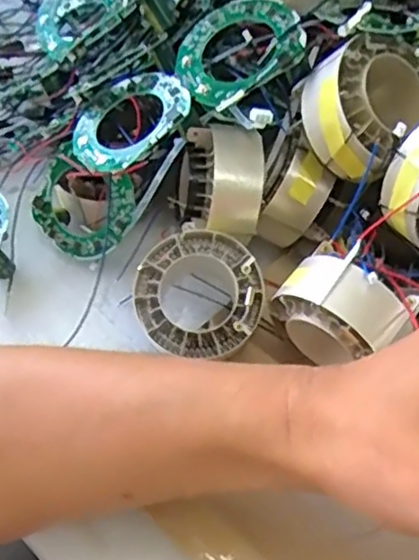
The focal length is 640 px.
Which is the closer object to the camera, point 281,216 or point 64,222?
point 281,216

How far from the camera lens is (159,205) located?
15.10 inches

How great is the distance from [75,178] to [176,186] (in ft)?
0.196

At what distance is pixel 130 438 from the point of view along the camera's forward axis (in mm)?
241

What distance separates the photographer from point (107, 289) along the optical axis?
38.0cm

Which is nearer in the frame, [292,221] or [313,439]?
[313,439]

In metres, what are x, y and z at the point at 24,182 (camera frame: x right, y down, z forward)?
(-0.114, -0.060, 0.397)

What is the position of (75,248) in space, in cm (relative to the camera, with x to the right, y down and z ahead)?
(-8.1, -1.9, 38.2)

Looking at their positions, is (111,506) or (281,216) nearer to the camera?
(111,506)

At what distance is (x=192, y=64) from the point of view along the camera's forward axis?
34.9 centimetres

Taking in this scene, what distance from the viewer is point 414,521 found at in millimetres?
191

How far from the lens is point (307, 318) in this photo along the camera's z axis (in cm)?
31.3

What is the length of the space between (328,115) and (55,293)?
0.180 meters

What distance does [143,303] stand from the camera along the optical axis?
32.8cm

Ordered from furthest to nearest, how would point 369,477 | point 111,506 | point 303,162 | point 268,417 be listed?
point 303,162 → point 111,506 → point 268,417 → point 369,477

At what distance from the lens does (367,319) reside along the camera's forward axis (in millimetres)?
294

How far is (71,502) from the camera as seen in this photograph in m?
0.254

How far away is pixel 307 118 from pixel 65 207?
16.2 centimetres

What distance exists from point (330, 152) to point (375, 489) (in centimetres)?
17.9

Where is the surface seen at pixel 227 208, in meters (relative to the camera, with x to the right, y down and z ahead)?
(0.009, -0.037, 0.342)

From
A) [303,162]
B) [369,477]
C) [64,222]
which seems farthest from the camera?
[64,222]

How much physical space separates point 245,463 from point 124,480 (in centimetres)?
5.1
